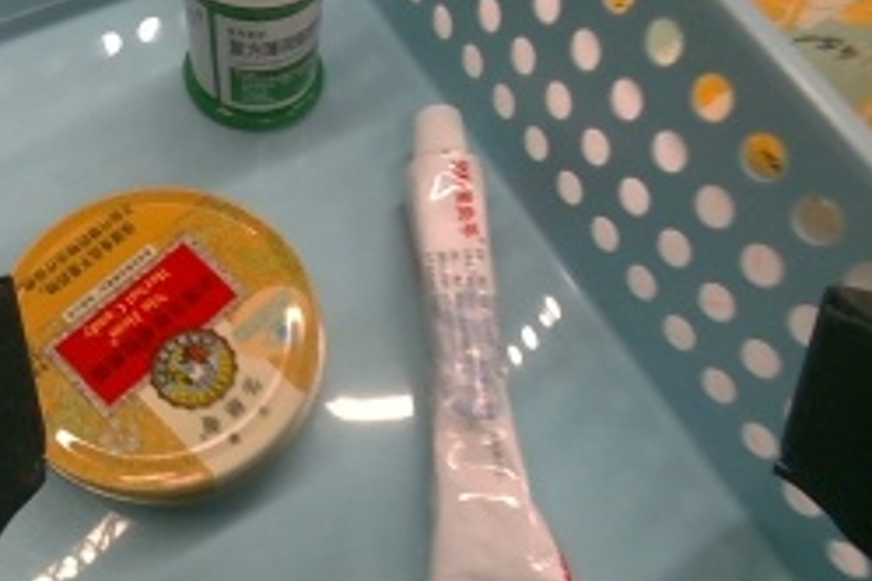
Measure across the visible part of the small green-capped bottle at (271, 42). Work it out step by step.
Actual size ≈ 3.1 cm
Edges: (190, 42), (316, 42)
Size in the image = 316 - 190 = 126 px
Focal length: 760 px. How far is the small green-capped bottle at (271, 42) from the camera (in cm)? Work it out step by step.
Distance from the camera = focal length · actual size / size in the image = 760 · 3.1 / 126 = 18.7 cm
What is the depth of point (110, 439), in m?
0.154
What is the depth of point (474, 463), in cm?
16.2
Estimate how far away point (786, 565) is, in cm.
17.8
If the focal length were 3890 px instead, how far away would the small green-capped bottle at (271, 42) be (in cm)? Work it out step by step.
Distance from the camera = focal length · actual size / size in the image = 3890 · 3.1 / 126 = 95.7 cm
